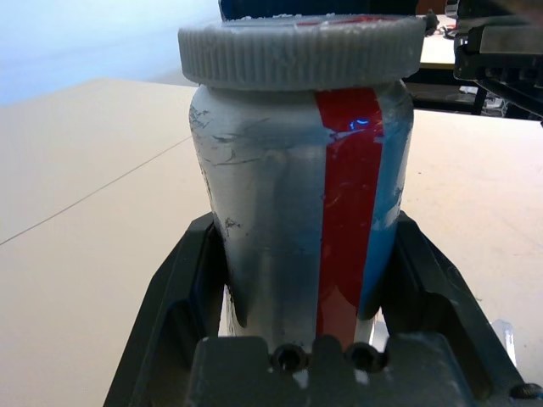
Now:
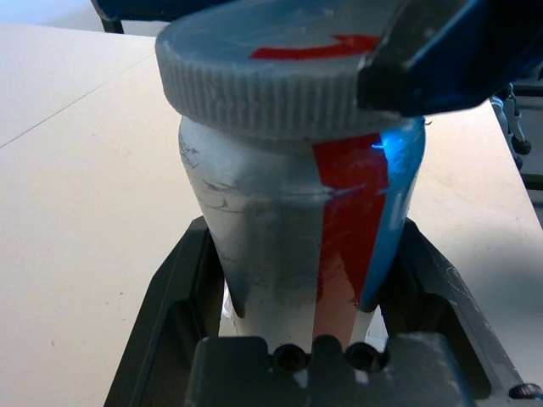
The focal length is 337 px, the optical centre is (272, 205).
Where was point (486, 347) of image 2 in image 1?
on the gripper
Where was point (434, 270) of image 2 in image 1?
on the gripper
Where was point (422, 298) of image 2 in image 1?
on the gripper
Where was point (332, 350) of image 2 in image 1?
on the gripper
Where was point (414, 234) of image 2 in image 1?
on the gripper
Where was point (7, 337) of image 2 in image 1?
[89, 371]
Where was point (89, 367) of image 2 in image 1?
out of view
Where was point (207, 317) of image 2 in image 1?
on the gripper
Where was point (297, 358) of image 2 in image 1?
on the gripper
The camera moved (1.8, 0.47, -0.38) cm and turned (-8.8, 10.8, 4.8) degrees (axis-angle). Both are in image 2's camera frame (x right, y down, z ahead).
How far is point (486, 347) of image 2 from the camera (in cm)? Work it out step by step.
Same point in image 1: it moves with the camera, so can't triangulate
Depth ≈ 6.4 cm
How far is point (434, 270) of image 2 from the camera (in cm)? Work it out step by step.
Same point in image 1: it moves with the camera, so can't triangulate
Depth ≈ 8.1 cm
